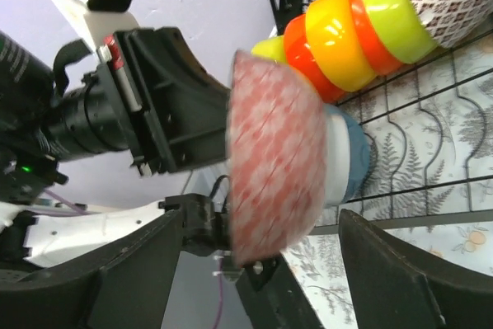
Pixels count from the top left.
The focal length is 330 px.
How far sideways must you move the gripper to be aligned with the lime-yellow bowl seen at (390, 9)?
Answer: right by 107 mm
How much distance separates the camera from the lime-yellow bowl seen at (390, 9)?
Answer: roughly 268 mm
Where does the dish rack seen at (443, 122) sit, left or right, with respect to the gripper?
Answer: right
Measured only along the gripper's pointing direction, how far away from the fingertips is the dish rack?
Answer: roughly 165 mm
